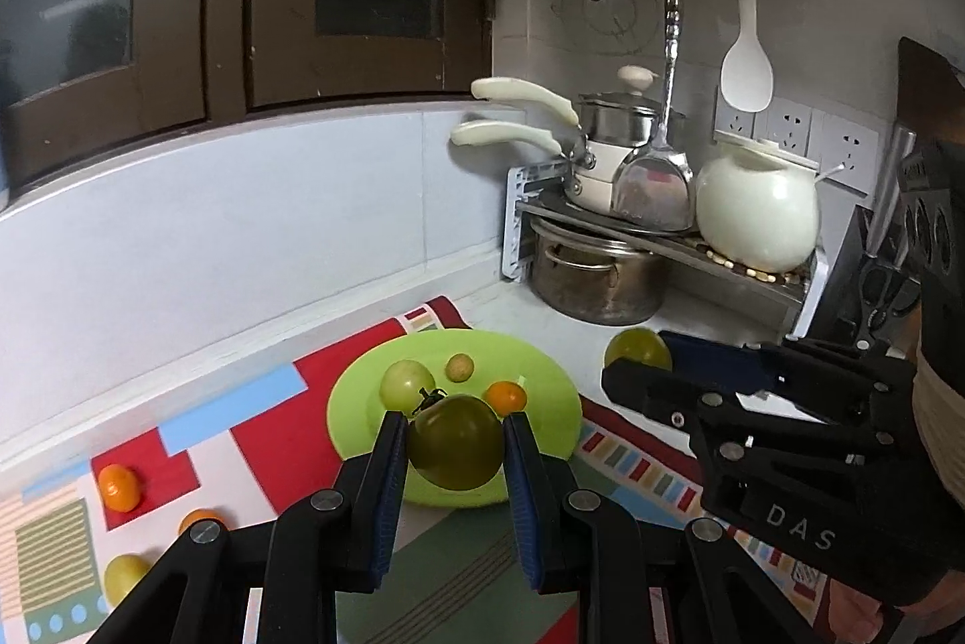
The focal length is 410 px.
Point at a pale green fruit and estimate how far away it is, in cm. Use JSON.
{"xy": [406, 384], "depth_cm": 34.0}
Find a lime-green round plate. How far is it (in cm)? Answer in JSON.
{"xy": [547, 380], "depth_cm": 38.3}
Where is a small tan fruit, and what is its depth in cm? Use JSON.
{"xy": [460, 368], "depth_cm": 38.8}
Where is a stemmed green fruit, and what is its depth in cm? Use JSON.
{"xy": [457, 448], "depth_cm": 10.7}
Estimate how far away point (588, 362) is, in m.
0.434
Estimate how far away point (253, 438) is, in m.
0.326
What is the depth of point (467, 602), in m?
0.214
